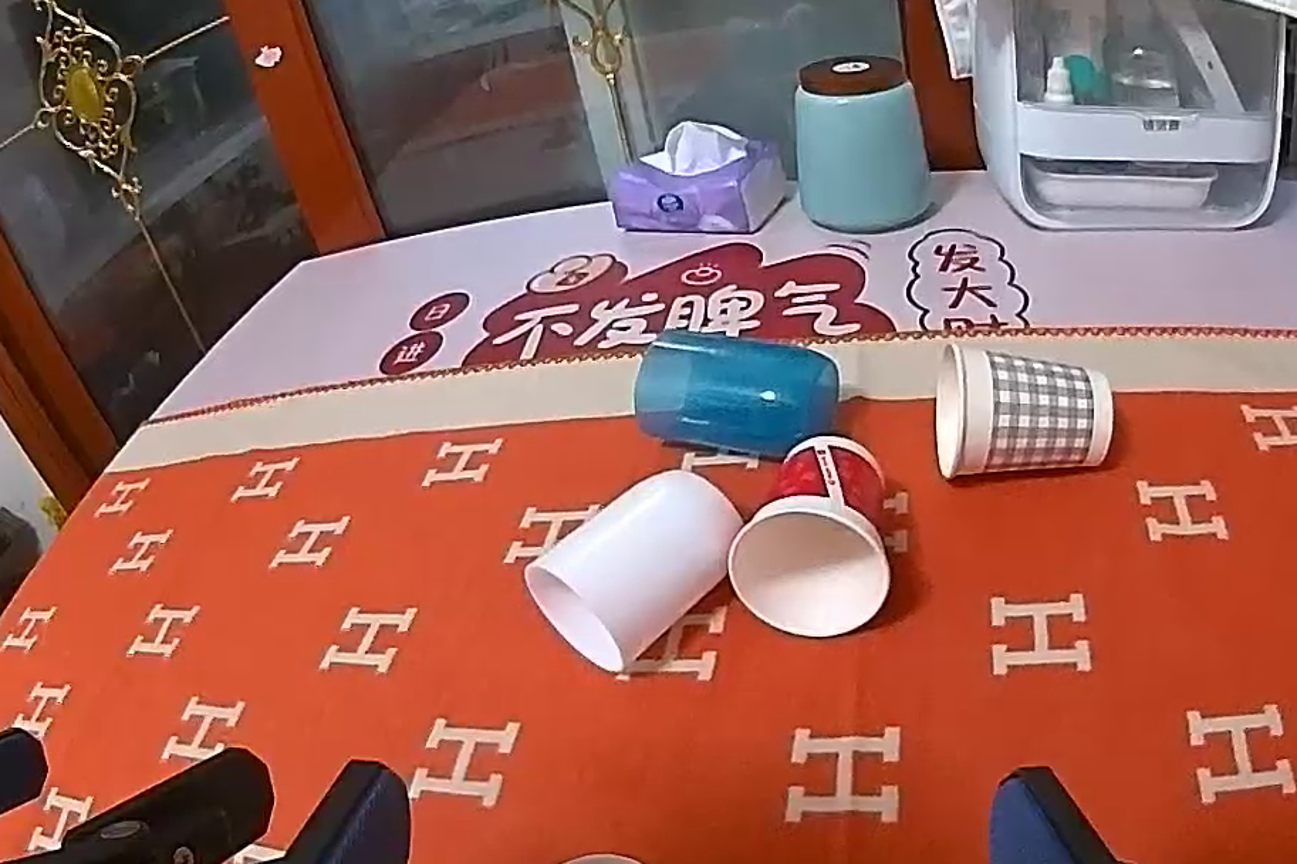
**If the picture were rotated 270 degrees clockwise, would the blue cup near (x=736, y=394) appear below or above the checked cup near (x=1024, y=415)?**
below

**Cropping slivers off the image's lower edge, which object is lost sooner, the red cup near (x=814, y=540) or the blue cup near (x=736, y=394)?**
the red cup

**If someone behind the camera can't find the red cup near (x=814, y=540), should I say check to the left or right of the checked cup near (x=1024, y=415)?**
left

